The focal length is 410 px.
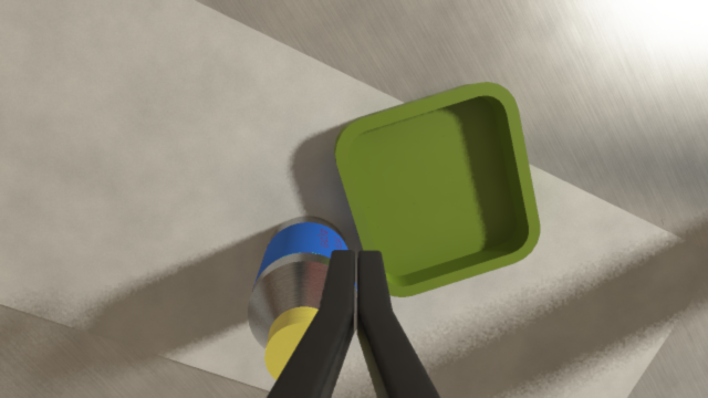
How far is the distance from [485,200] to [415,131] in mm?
67

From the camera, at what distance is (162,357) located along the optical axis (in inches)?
11.10

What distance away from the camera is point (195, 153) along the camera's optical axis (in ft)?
0.820

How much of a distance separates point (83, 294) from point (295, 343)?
0.602 ft

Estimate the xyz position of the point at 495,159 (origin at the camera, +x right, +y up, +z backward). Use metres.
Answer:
(0.092, 0.026, -0.265)

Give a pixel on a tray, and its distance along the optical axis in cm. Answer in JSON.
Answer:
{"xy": [440, 186], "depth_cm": 26.6}

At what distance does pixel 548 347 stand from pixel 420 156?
179 mm

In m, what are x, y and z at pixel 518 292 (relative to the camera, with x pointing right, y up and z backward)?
(0.118, -0.067, -0.293)

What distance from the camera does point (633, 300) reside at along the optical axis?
0.304m

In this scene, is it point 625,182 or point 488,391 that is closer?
point 625,182

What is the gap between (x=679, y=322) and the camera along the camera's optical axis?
0.315 metres

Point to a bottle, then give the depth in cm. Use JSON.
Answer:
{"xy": [291, 285], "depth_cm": 18.2}

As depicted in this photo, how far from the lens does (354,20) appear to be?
243 mm

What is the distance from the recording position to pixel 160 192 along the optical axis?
0.254 m

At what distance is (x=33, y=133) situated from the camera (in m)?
0.239

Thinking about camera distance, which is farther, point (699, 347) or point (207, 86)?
point (699, 347)

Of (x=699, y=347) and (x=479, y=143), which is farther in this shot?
(x=699, y=347)

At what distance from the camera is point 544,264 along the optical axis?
290mm

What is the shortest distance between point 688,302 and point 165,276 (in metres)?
0.380
